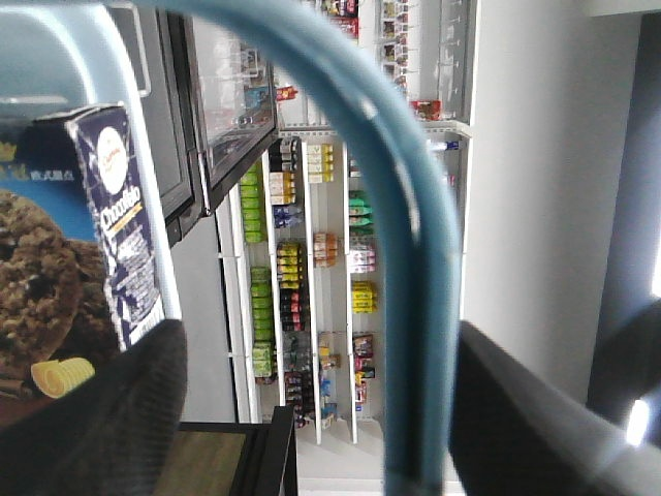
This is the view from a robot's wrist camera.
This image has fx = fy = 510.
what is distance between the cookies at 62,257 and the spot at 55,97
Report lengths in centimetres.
10.3 cm

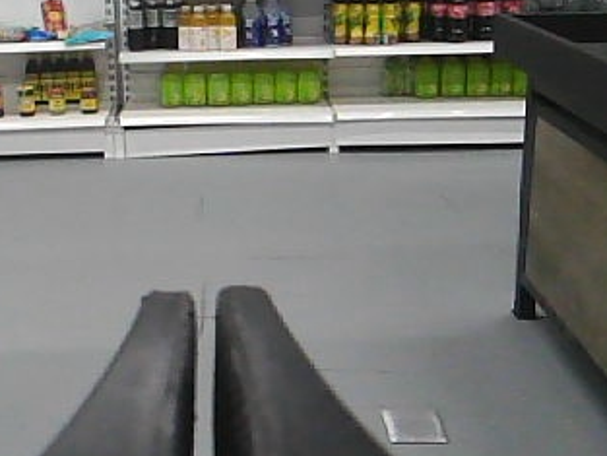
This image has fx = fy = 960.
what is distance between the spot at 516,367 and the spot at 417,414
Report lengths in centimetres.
32.0 cm

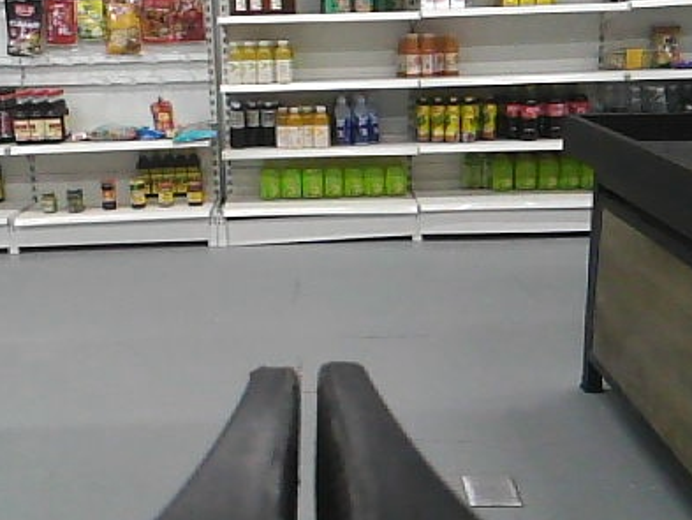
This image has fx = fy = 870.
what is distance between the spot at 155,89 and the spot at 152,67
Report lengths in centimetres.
10.0 cm

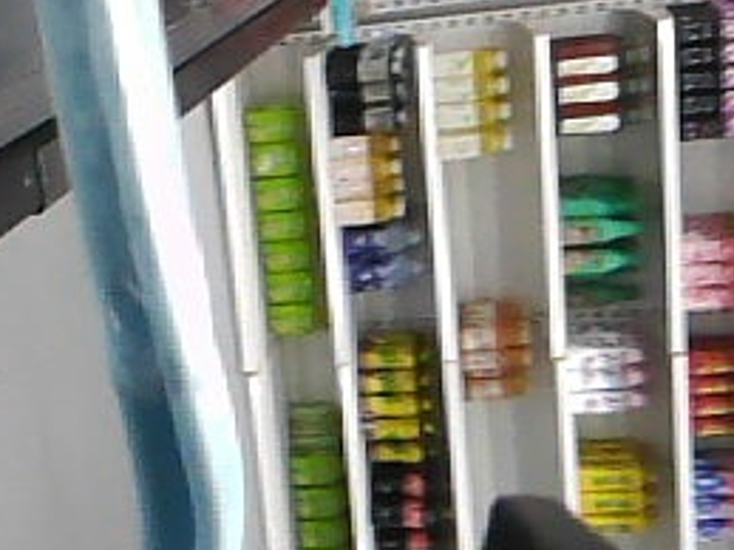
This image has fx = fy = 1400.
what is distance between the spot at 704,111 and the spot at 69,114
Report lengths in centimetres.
377.0 cm

